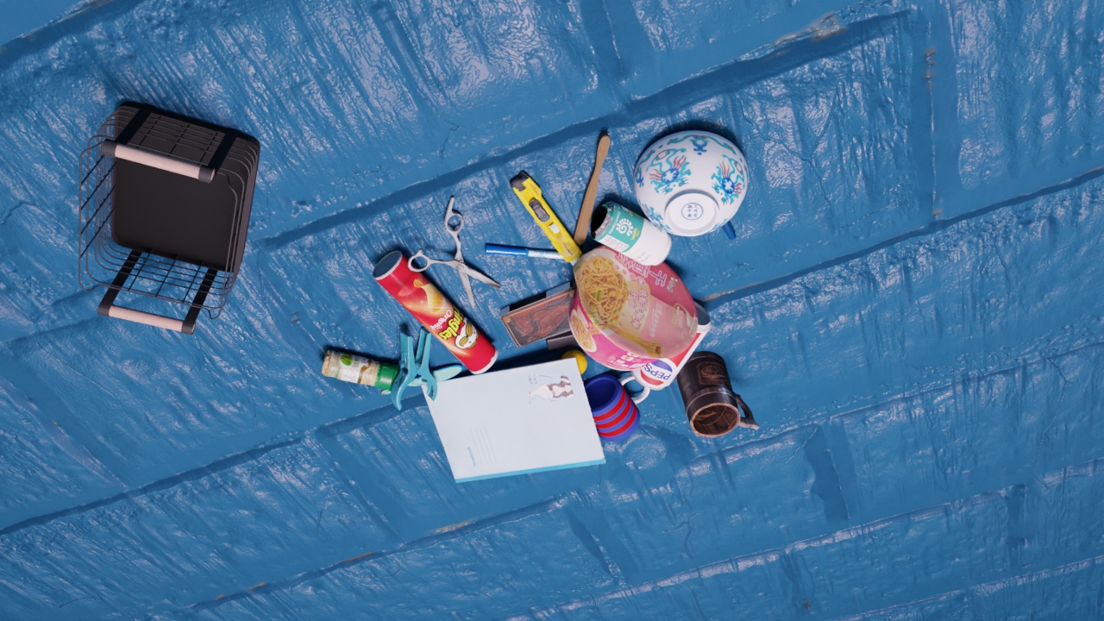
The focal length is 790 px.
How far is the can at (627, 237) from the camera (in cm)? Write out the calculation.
Opposite edges: (595, 215), (669, 252)
Physical size across the view ≈ 10.9 cm
Size in the image = √((669 − 595)² + (252 − 215)²) = 83 px
Distance from the camera = focal length × physical size ÷ size in the image = 790 × 10.9 ÷ 83 = 103.7 cm
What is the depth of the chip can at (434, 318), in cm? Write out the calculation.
Opposite edges: (381, 257), (490, 367)
Physical size across the view ≈ 21.6 cm
Size in the image = √((490 − 381)² + (367 − 257)²) = 155 px
Distance from the camera = focal length × physical size ÷ size in the image = 790 × 21.6 ÷ 155 = 110.1 cm
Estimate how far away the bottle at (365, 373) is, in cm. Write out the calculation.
Opposite edges: (323, 361), (395, 379)
Physical size across the view ≈ 11.0 cm
Size in the image = √((395 − 323)² + (379 − 361)²) = 74 px
Distance from the camera = focal length × physical size ÷ size in the image = 790 × 11.0 ÷ 74 = 117.4 cm
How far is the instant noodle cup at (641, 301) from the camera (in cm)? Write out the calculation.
Opposite edges: (569, 313), (697, 313)
Physical size across the view ≈ 17.1 cm
Size in the image = 697 − 569 = 128 px
Distance from the camera = focal length × physical size ÷ size in the image = 790 × 17.1 ÷ 128 = 105.5 cm
